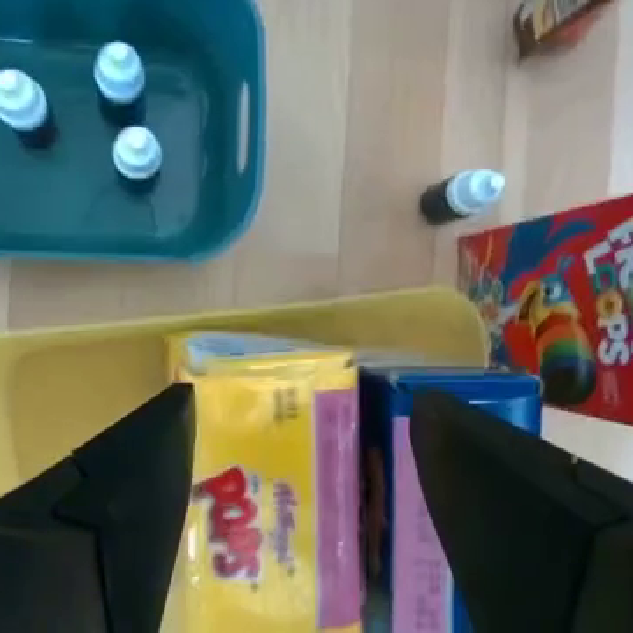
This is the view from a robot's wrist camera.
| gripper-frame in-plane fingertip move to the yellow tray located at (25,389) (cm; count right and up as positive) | -10.7, -5.6 |
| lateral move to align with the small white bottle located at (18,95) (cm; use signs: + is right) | -9.3 |
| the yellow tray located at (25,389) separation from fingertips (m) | 0.166 |
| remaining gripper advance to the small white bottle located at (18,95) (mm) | 114 |
